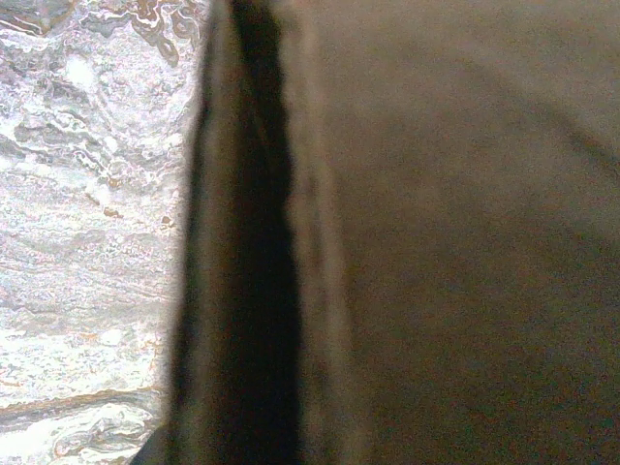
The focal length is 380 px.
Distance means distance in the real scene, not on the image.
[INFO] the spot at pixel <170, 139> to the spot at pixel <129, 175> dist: 4 cm
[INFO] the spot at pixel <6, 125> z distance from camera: 23 cm
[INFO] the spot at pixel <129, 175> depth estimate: 25 cm
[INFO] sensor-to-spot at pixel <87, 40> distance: 24 cm
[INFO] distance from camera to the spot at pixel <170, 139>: 26 cm
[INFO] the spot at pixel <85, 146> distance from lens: 24 cm
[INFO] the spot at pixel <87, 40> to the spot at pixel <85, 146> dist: 7 cm
